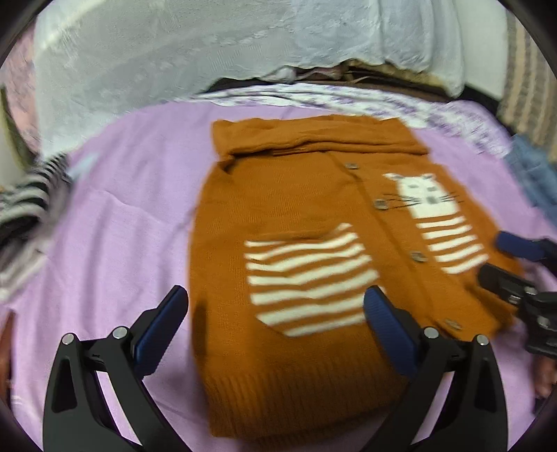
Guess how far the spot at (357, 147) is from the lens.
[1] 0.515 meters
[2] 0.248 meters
[2] 0.248 meters
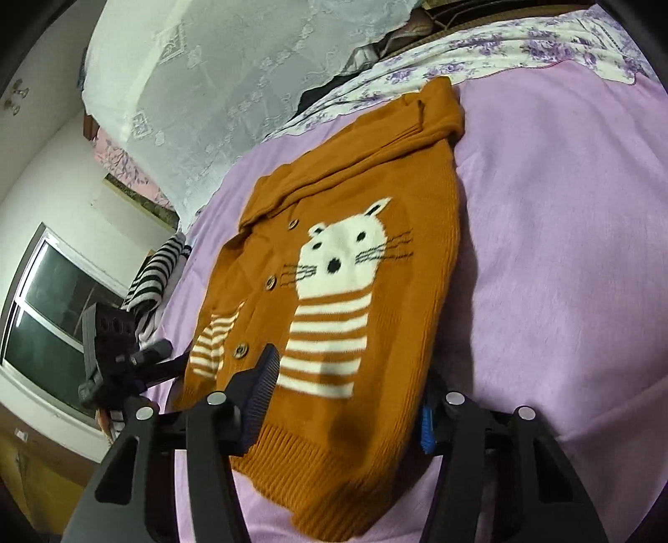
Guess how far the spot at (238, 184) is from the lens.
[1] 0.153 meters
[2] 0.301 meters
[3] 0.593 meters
[3] 0.593 meters
